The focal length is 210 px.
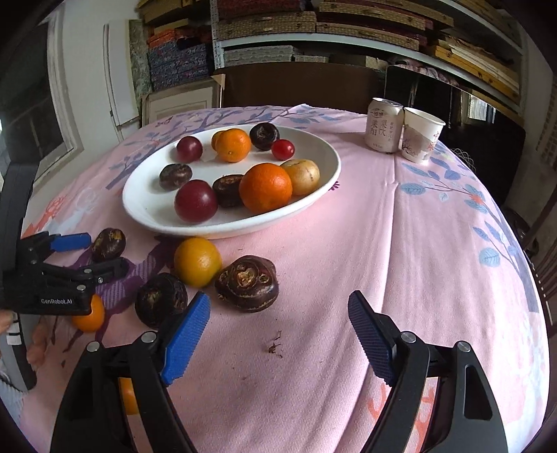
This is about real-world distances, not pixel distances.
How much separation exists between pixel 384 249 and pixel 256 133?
0.236 m

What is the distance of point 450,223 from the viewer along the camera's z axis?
18.4 cm

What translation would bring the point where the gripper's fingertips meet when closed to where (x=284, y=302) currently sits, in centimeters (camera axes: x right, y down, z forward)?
(0.2, 0.9, 1.7)

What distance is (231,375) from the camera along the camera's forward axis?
0.110 meters

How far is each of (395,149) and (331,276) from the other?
0.288 meters

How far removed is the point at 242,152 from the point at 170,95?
127.5cm

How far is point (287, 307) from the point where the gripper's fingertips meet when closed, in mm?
19

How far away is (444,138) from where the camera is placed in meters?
1.608

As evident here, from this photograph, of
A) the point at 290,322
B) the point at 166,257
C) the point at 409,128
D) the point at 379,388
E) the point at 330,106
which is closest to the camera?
the point at 379,388

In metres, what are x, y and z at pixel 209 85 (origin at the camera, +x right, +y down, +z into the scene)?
(-0.402, -0.859, 0.945)

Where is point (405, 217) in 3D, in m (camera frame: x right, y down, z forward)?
(0.133, -0.021, 0.199)

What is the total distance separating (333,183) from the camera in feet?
0.602

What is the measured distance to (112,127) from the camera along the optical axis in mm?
945

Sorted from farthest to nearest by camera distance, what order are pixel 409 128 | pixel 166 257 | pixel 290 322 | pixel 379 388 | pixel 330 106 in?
pixel 330 106 > pixel 409 128 > pixel 166 257 > pixel 290 322 > pixel 379 388

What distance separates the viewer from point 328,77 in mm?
838

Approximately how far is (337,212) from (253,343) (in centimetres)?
14.5

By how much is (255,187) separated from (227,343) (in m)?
0.117

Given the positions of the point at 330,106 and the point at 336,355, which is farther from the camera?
the point at 330,106

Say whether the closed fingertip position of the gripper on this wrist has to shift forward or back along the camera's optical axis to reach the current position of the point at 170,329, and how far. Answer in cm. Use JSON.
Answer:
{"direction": "back", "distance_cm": 5.3}

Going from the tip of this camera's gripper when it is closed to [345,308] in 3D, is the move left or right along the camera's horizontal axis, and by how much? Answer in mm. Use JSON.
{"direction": "right", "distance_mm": 45}

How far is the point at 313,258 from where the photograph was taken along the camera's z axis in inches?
6.79

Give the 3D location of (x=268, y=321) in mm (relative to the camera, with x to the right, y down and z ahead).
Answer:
(-8, 56, 137)

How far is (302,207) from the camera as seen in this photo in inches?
6.41

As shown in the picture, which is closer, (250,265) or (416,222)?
(250,265)

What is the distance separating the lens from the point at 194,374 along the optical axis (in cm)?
10.9

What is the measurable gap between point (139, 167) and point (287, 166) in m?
0.198
